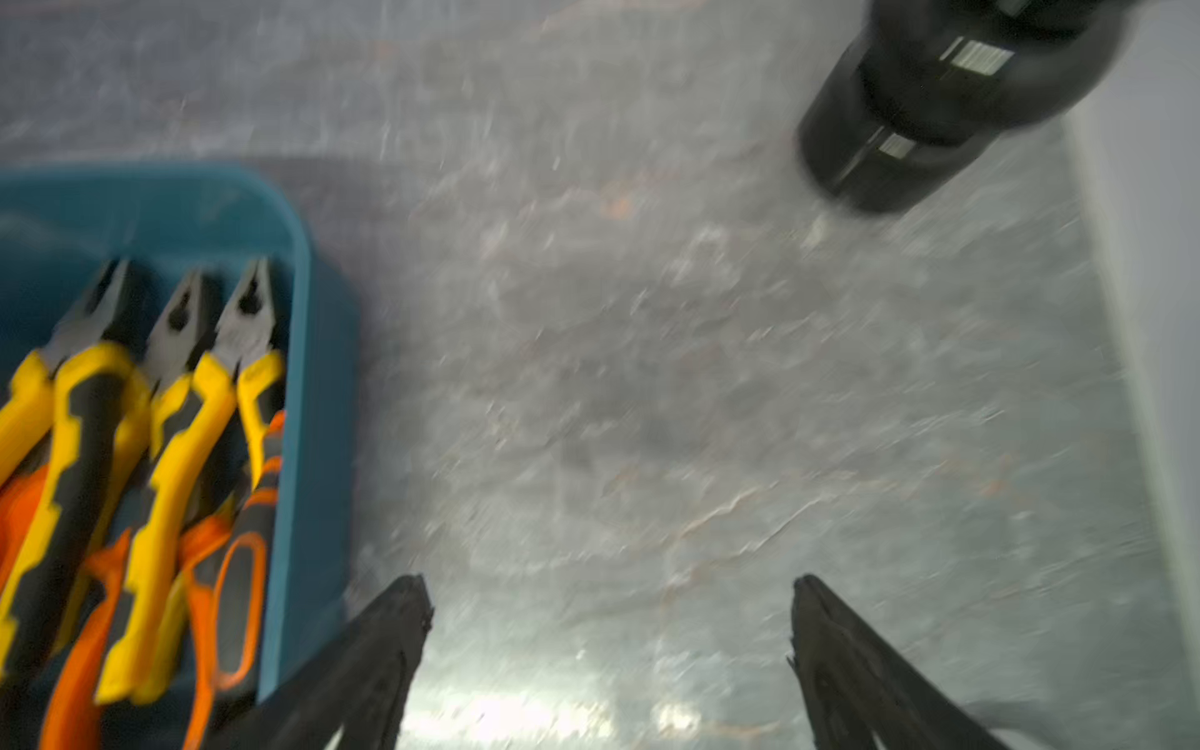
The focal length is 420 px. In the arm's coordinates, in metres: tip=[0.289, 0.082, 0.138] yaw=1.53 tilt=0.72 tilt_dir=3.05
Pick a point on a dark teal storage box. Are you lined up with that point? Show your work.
Dark teal storage box: pixel (177, 217)
Going straight down, the gripper lands at: (595, 536)
Gap right in the image: about -0.208 m
Gap up in the image: about 0.142 m
Image right, in the arm's axes = (cos(yaw), sin(yaw)) = (cos(1.53), sin(1.53)) = (0.041, 0.999)
Image up, in the arm's axes = (-sin(yaw), cos(yaw)) = (-0.999, 0.041)
Move = gap right * image right + gap up * image up = -0.208 * (0.041, 0.999) + 0.142 * (-0.999, 0.041) = (-0.150, -0.202) m
New position = tip + move = (0.289, 0.082) + (-0.150, -0.202) = (0.139, -0.120) m
Distance to move = sqrt((-0.150)^2 + (-0.202)^2) = 0.252 m
Lined up (within 0.02 m)? 0.252 >= 0.02, so no
